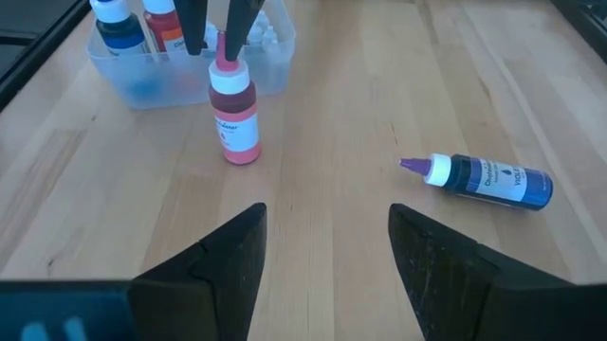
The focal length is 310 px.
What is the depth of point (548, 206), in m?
0.276
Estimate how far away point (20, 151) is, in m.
0.276
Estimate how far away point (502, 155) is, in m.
0.308
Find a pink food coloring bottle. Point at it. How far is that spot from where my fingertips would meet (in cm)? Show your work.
Where the fingertips would meet: at (332, 222), depth ≈ 10.9 cm
Pink food coloring bottle: at (232, 95), depth ≈ 21.9 cm
Forward = object depth - fingertip depth = 21.9 - 10.9 = 11.0 cm
Right of the fingertips ≈ -6.0 cm
Down from the fingertips ≈ -7.2 cm
Total distance = √(forward² + right² + down²) = √(11.0² + (-6.0)² + (-7.2)²) = 14.5 cm
